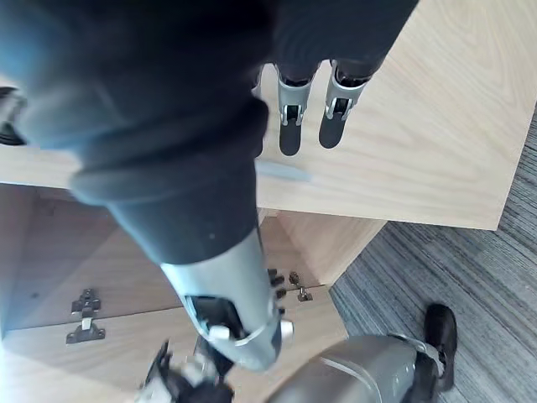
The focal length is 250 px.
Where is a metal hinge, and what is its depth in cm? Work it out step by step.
Position in the image: (86, 306)
Edges: (79, 297), (86, 341)
Size in the image = √((86 - 79)² + (341 - 297)²) = 45 px
Real size ≈ 8.8 cm
Depth = focal length · real size / size in the image = 250 · 8.8 / 45 = 48.9 cm
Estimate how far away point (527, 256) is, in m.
0.528
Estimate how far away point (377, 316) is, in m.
0.787
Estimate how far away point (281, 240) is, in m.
0.966
